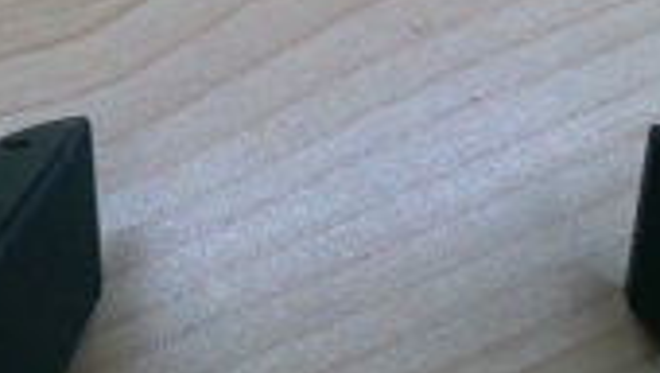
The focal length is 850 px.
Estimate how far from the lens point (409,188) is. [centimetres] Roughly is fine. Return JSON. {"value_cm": 12}
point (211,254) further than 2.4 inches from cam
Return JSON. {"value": true}
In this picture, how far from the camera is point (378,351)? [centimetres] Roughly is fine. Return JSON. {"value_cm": 11}
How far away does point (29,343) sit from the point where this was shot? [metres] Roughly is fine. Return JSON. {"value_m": 0.08}
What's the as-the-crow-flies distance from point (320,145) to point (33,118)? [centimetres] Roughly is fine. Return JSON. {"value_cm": 4}
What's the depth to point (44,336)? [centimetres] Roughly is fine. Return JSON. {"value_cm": 8}
